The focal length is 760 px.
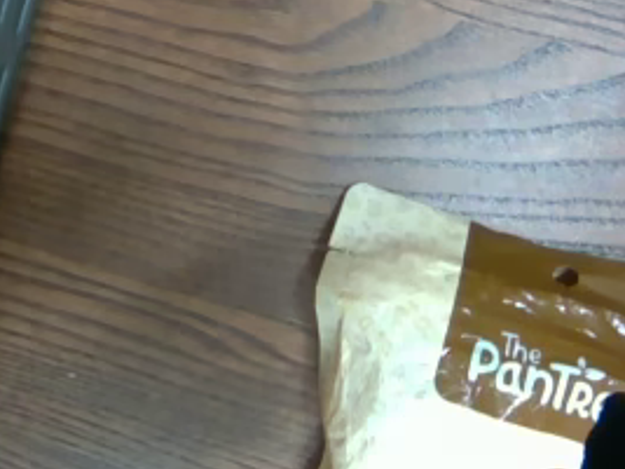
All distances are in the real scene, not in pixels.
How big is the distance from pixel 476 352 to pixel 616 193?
79 mm

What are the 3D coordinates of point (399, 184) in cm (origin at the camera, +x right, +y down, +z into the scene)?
(2.9, -1.8, 28.0)

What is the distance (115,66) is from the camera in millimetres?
274

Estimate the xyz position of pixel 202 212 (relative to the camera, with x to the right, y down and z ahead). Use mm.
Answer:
(-41, -8, 280)

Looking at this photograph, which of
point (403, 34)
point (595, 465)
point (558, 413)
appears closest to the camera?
point (595, 465)

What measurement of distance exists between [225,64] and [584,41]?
0.409 feet

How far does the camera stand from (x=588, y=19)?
0.276m

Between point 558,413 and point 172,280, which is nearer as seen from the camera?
point 558,413

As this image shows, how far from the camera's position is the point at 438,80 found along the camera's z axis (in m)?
0.277

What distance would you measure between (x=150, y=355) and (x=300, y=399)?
5.8 centimetres

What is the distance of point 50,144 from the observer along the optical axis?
0.276 metres

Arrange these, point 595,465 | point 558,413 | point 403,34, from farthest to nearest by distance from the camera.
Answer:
point 403,34, point 558,413, point 595,465

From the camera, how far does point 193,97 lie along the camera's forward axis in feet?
0.904

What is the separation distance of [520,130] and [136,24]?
0.143 m

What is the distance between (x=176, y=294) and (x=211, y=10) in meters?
0.106

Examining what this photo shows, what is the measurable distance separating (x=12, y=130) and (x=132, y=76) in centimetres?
5.1

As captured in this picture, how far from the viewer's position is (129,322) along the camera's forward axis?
0.283 m

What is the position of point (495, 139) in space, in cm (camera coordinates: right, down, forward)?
(6.2, -3.4, 28.0)

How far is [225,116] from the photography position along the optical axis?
0.908ft

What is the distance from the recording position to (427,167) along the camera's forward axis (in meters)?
0.280

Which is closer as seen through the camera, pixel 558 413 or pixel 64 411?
pixel 558 413

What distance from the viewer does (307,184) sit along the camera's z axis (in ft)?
0.918
